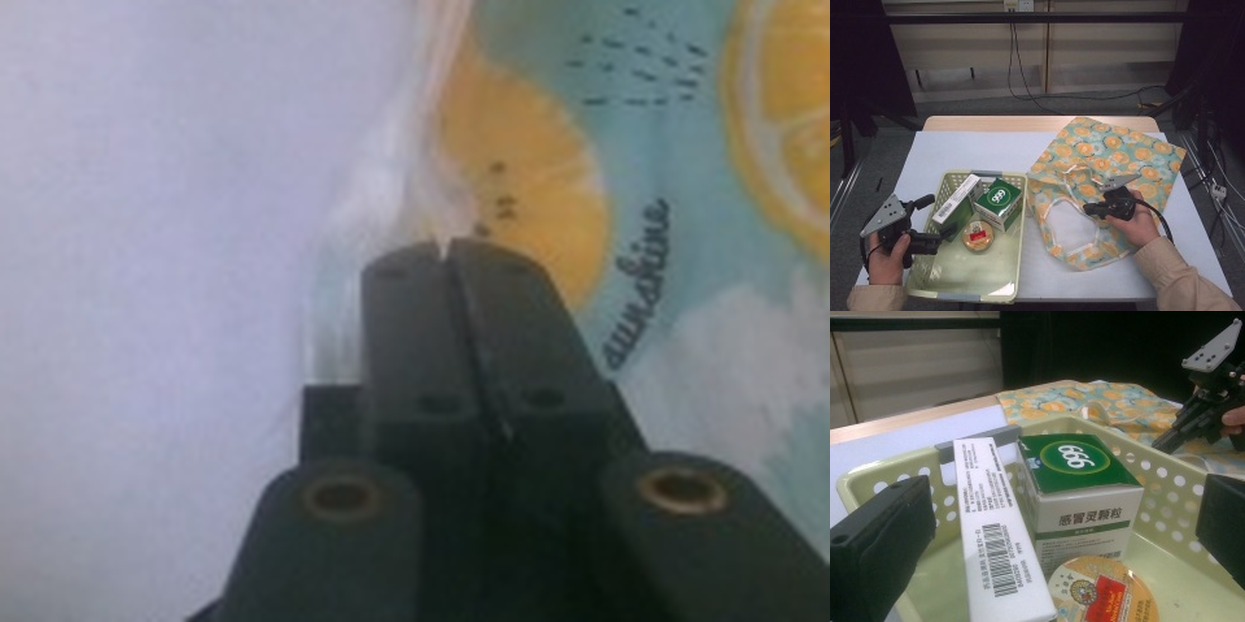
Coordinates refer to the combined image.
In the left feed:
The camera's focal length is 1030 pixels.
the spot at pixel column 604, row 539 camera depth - 7cm
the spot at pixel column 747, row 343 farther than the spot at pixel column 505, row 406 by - 2cm
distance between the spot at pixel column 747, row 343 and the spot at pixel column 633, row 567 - 4cm
